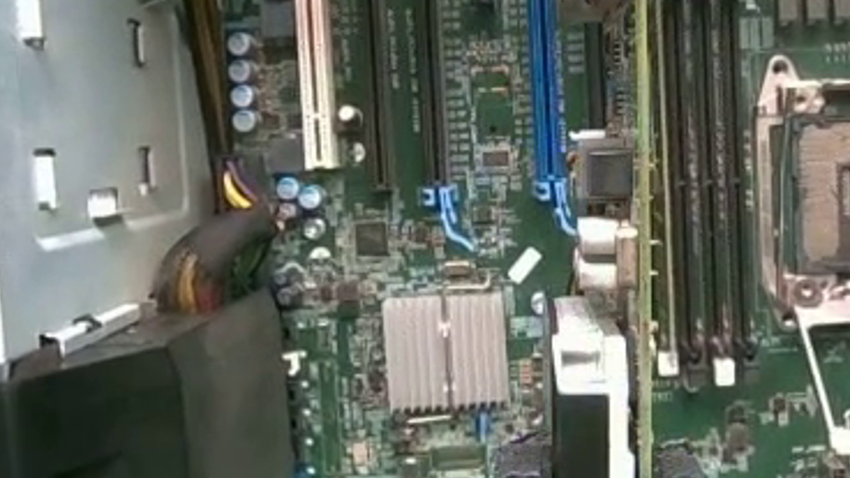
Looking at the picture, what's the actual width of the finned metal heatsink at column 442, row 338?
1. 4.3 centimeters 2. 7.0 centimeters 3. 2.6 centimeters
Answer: 1
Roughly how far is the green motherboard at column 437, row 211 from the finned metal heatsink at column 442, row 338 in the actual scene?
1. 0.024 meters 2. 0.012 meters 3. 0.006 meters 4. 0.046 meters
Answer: 4
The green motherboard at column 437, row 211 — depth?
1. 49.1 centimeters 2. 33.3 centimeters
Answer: 2
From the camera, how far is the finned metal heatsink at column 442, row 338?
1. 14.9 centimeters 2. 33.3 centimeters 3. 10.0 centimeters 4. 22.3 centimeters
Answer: 2
